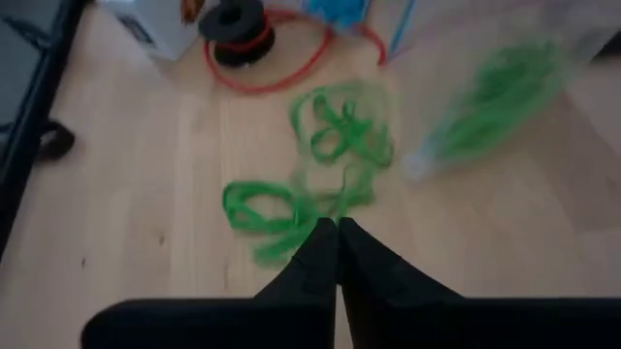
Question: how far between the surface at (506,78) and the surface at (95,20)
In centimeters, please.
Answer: 50.9 centimeters

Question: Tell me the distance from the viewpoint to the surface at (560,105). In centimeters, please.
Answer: 21.1 centimeters

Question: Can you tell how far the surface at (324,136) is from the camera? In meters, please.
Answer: 0.247 meters

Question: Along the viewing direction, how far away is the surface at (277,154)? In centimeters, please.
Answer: 25.0 centimeters

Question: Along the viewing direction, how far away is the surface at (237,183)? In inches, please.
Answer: 9.6 inches

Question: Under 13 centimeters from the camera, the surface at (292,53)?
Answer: no

